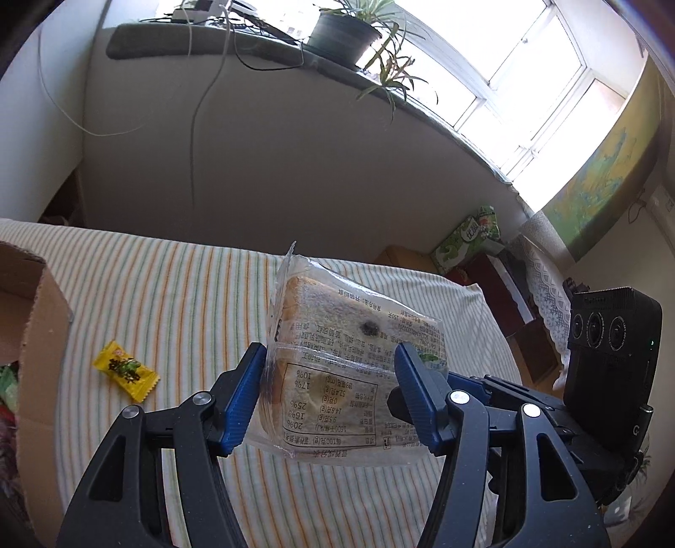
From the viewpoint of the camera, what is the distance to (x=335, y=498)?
15.2 cm

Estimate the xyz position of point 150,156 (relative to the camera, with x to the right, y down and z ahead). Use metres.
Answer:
(-0.390, -0.265, 0.407)

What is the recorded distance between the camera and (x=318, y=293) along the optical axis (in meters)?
0.12

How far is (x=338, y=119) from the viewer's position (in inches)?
18.63

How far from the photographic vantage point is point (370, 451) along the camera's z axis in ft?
0.37

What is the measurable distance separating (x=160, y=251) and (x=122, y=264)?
4.1 centimetres

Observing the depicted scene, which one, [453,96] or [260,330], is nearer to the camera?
[260,330]

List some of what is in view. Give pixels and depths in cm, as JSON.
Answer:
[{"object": "bread packet", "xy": [346, 371], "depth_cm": 10.9}]

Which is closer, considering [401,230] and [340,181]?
[340,181]

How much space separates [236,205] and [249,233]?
102mm

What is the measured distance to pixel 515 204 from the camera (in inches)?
32.72

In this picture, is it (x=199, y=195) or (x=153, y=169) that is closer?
(x=153, y=169)

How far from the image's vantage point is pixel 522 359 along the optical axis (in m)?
1.02

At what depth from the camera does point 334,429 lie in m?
0.10

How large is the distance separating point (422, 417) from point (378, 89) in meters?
0.58

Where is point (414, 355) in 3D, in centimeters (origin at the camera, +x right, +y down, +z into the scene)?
(3.5, 3.2, 10.5)

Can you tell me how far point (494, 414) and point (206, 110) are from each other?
0.57 metres

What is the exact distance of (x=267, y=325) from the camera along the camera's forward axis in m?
0.22
